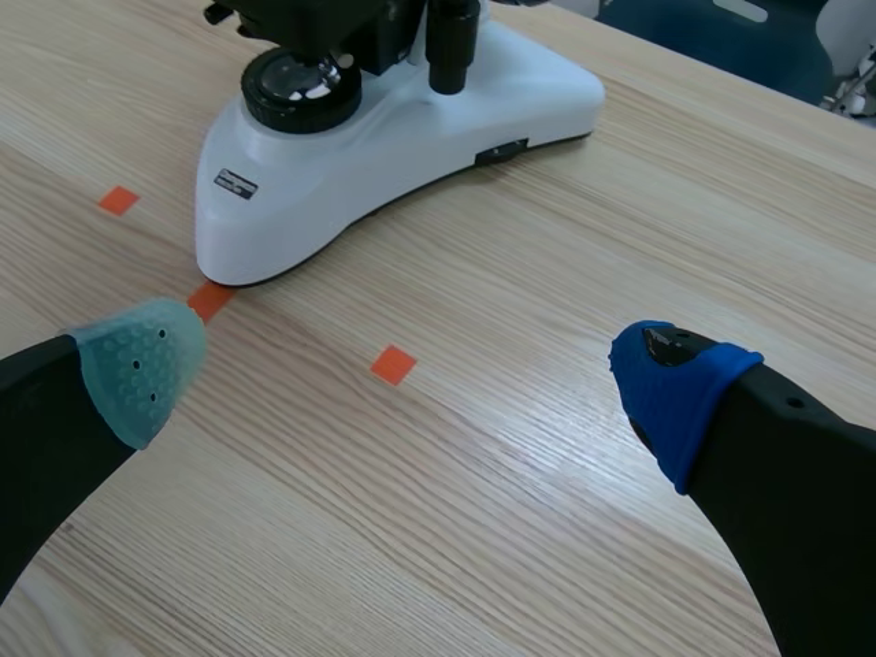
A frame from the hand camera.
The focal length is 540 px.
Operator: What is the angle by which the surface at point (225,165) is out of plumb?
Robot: 69°
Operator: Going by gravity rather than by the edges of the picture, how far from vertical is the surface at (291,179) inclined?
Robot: 61°
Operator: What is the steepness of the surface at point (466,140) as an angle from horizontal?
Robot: 84°
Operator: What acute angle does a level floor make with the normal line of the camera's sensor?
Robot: 61°
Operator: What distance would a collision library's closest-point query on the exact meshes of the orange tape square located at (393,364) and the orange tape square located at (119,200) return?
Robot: 196 mm
